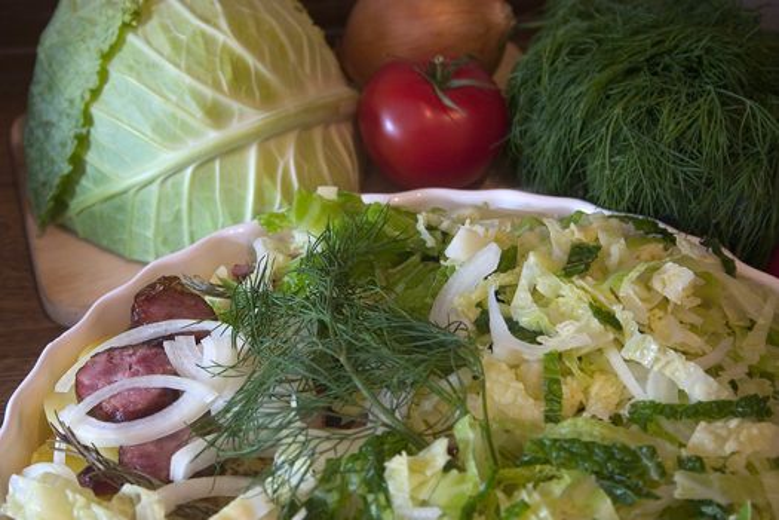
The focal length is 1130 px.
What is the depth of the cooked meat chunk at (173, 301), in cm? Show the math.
Edge pixels: (130, 315), (212, 308)
Real size ≈ 3.1 cm
Size in pixels = √((212 − 130)² + (315 − 308)²) = 82 px
Distance = focal length × real size ÷ size in pixels = 1130 × 3.1 ÷ 82 = 42.7 cm
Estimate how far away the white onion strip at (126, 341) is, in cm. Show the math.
Edge pixels: (54, 389), (225, 324)
Real size ≈ 6.6 cm
Size in pixels = √((225 − 54)² + (389 − 324)²) = 183 px
Distance = focal length × real size ÷ size in pixels = 1130 × 6.6 ÷ 183 = 40.8 cm
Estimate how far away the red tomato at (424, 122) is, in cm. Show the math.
Edge pixels: (357, 122), (508, 122)
Real size ≈ 7.2 cm
Size in pixels = 508 − 357 = 151 px
Distance = focal length × real size ÷ size in pixels = 1130 × 7.2 ÷ 151 = 53.9 cm
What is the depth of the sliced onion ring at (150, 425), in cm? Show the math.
Edge pixels: (71, 429), (212, 388)
Real size ≈ 5.0 cm
Size in pixels = √((212 − 71)² + (429 − 388)²) = 147 px
Distance = focal length × real size ÷ size in pixels = 1130 × 5.0 ÷ 147 = 38.4 cm
